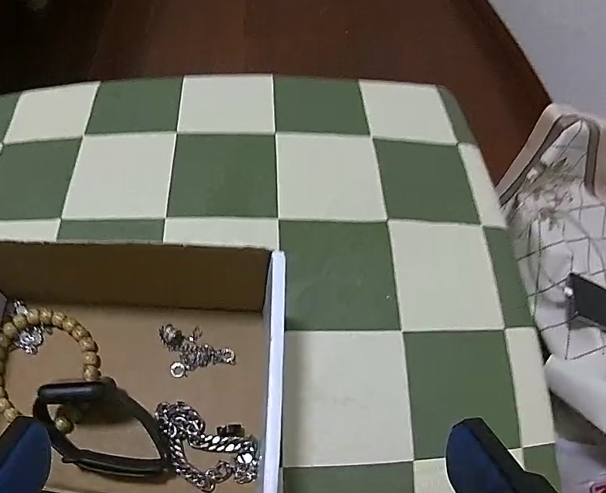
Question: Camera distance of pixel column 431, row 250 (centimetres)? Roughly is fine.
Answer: The camera is 31 centimetres from pixel column 431, row 250.

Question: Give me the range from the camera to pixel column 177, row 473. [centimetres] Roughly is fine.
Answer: Roughly 22 centimetres.

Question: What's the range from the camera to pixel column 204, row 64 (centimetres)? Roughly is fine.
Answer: Close to 101 centimetres.

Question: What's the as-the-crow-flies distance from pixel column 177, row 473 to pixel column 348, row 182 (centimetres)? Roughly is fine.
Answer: Somewhere around 21 centimetres.

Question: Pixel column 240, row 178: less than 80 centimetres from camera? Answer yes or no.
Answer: Yes

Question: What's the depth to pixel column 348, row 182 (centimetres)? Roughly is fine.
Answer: About 33 centimetres from the camera.

